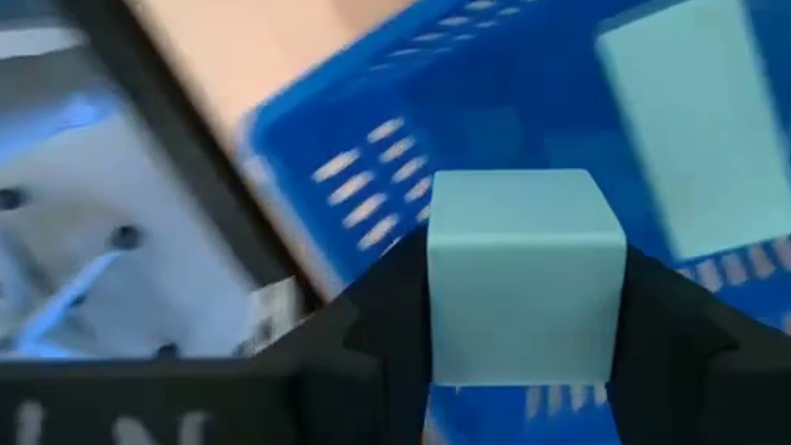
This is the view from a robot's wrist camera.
### How broad is the pale mint green toy block at pixel 526,239, in inches?
1.2

### Find the real distance, not the image one, between the blue perforated plastic tray at pixel 466,88 and the pale mint green toy block at pixel 526,239. I need it in inches.
3.9

